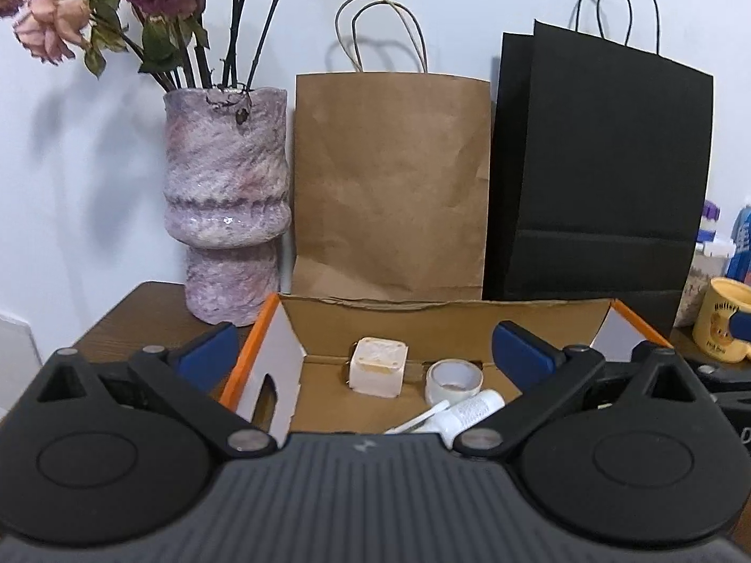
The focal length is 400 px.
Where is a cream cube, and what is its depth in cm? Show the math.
Pixel: (377, 368)
Endpoints: (349, 363), (404, 371)
Apparent size = √((404 − 349)² + (371 − 363)²) = 56 px
Physical size ≈ 4.4 cm
Depth = focal length × physical size ÷ apparent size = 400 × 4.4 ÷ 56 = 31.4 cm
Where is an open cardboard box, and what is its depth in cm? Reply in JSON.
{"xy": [443, 324], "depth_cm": 33.6}
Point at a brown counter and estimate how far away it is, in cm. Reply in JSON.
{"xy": [124, 324], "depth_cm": 36.4}
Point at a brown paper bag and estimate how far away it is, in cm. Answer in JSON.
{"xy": [390, 186], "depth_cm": 39.2}
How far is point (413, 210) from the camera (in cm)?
39.2
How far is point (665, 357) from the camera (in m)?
0.076
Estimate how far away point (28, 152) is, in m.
0.449
